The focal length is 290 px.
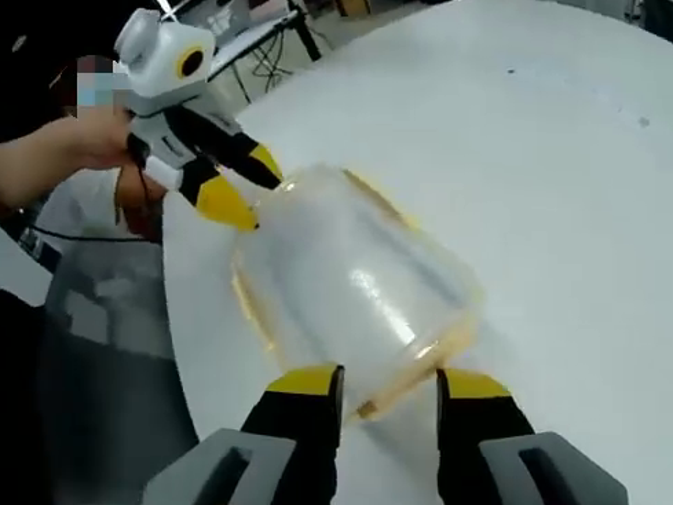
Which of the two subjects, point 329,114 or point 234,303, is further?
point 329,114

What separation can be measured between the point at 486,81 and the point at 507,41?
18.9 centimetres

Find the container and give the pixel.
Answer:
[357, 285]

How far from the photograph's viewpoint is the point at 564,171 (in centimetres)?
20.0

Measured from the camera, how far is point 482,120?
0.28 metres

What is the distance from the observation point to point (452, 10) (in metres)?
0.57

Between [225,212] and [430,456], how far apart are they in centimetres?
21.4

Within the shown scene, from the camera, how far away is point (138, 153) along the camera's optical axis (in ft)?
0.58

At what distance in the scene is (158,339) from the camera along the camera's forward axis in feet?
1.11

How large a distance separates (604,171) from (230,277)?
1.330ft

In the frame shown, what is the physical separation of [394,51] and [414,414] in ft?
2.00

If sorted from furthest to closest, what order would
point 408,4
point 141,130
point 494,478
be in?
1. point 408,4
2. point 141,130
3. point 494,478

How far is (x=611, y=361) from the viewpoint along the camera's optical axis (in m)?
0.12

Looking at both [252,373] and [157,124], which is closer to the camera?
[157,124]

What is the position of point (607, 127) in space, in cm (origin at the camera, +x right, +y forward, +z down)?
(29.5, 19.5, -14.0)

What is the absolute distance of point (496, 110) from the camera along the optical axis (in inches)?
10.91

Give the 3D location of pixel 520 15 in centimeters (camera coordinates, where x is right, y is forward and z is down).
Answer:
(42.2, 42.5, -58.5)

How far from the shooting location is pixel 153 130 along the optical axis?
17.8 centimetres
